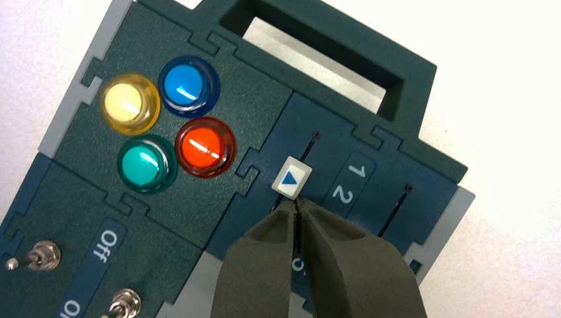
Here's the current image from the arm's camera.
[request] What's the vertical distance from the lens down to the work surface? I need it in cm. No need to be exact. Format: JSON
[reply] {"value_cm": 24}
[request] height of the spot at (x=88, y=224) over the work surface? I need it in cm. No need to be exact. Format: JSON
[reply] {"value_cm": 9}
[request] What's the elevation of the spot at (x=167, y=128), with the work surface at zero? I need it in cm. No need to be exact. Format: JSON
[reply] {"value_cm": 9}
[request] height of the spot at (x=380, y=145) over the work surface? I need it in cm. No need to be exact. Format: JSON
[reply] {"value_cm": 9}
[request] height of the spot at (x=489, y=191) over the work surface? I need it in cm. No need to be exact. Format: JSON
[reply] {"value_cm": 0}
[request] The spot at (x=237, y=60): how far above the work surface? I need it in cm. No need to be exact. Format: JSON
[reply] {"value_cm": 9}
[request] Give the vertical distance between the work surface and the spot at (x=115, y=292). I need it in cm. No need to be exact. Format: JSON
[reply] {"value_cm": 9}
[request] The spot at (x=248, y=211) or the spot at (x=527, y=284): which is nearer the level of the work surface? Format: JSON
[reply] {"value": "spot at (x=527, y=284)"}
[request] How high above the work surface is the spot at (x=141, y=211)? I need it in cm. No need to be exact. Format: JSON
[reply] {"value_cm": 9}
